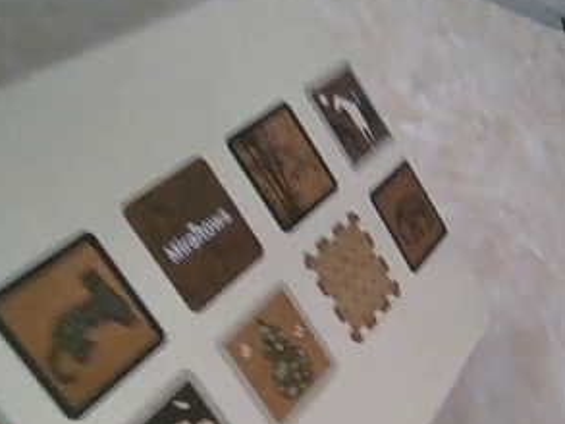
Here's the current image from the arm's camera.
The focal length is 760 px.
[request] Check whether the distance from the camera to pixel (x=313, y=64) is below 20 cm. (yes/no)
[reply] no
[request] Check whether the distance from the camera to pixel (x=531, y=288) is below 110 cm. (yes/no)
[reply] yes
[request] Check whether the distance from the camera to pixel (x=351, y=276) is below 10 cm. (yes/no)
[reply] no
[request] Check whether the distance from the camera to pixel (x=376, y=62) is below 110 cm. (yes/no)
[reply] yes
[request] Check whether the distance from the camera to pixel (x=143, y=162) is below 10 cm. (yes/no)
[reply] no
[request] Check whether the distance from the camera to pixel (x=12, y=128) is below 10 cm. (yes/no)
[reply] no
